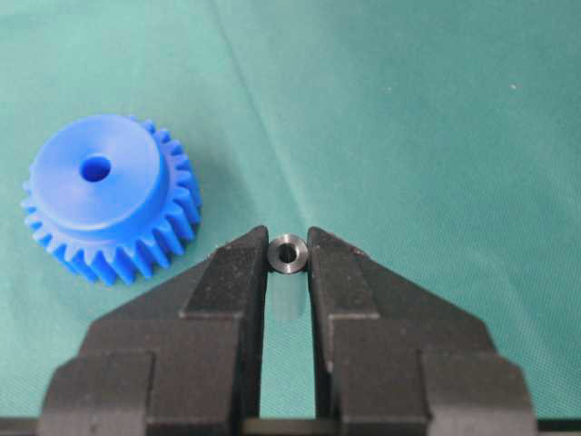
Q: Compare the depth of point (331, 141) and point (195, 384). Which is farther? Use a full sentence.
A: In terms of distance to the camera, between point (331, 141) and point (195, 384) the larger belongs to point (331, 141).
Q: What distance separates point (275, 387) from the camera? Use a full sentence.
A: The distance between the lens and point (275, 387) is 26.1 centimeters.
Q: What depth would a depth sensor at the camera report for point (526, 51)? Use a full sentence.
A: The distance between the lens and point (526, 51) is 33.2 centimeters.
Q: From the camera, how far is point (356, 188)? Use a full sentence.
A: The depth at point (356, 188) is 30.0 centimeters.
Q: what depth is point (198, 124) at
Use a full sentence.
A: The distance from the camera to point (198, 124) comes out to 32.0 centimeters.
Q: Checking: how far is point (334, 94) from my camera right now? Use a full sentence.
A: In this image, the depth of point (334, 94) is roughly 32.5 centimeters.
